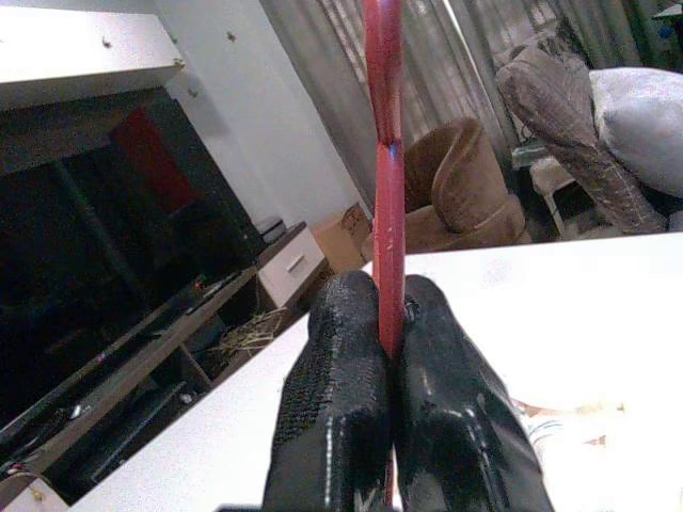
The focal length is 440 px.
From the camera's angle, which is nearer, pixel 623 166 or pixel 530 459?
pixel 530 459

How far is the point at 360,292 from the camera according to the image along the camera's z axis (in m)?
0.08

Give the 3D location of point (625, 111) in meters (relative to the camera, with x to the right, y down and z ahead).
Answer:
(0.465, -0.240, 0.710)

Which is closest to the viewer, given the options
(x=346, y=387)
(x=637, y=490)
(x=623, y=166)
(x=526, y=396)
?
(x=346, y=387)

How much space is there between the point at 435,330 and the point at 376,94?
0.04 meters

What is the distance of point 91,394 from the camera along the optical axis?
1259mm

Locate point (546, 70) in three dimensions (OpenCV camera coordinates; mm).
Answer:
(404, -372, 859)

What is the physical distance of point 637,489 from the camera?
196mm

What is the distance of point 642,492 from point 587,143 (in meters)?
0.71

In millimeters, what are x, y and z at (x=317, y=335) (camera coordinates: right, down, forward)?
(-5, 13, 73)

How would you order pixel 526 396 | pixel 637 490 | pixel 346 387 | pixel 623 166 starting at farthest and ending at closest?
pixel 623 166
pixel 526 396
pixel 637 490
pixel 346 387

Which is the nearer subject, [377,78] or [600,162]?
[377,78]

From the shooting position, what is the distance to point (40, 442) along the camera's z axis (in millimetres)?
1100

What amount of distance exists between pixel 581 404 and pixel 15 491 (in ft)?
3.97

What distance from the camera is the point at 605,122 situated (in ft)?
2.39

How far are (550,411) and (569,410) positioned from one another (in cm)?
1.4

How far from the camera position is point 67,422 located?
1.15m

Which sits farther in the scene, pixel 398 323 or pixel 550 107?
pixel 550 107

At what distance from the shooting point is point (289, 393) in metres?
0.07

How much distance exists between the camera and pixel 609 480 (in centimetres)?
20.5

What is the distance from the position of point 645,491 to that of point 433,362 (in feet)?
0.65

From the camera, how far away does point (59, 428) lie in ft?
3.73

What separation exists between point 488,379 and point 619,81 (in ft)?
3.40
